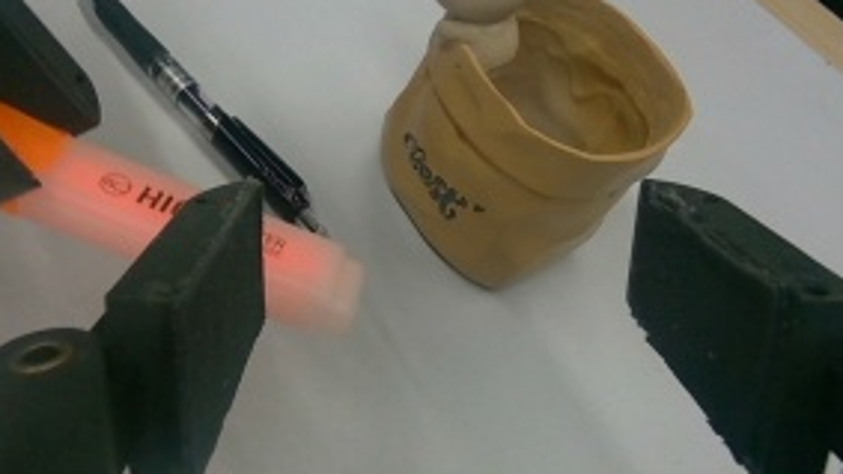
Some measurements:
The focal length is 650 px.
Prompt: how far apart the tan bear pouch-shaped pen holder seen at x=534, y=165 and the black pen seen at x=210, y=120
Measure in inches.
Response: 4.7

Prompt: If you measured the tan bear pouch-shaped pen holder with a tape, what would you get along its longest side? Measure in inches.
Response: 3.8

